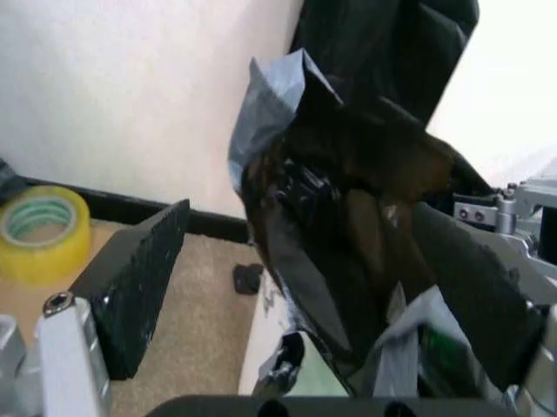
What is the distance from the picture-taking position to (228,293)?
1.848 ft

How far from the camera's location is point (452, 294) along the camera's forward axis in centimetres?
9.6

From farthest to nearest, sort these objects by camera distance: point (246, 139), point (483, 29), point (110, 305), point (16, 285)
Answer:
point (483, 29)
point (16, 285)
point (246, 139)
point (110, 305)

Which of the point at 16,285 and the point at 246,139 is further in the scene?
the point at 16,285

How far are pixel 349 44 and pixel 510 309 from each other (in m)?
0.406

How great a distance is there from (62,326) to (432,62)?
0.505 metres

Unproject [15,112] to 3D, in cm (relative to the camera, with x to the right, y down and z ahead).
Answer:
(-41.7, -11.6, 44.6)

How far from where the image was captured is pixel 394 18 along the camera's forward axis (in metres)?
0.427

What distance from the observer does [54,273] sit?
0.396m

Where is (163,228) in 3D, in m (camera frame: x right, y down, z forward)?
(-0.041, 0.005, 0.102)

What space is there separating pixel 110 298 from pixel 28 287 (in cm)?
43.1

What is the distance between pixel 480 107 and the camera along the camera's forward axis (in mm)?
545

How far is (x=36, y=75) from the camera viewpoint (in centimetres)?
42.6

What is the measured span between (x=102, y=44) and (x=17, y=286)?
0.280 meters

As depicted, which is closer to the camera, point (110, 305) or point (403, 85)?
point (110, 305)

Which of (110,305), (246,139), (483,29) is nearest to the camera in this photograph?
(110,305)

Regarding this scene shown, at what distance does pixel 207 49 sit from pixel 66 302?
0.429 m

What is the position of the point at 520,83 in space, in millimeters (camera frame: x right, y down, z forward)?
(465, -179, 534)

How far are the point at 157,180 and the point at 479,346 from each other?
1.753ft

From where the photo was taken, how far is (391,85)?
0.465m

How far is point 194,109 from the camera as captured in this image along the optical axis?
48.0 centimetres

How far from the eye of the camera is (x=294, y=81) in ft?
0.840
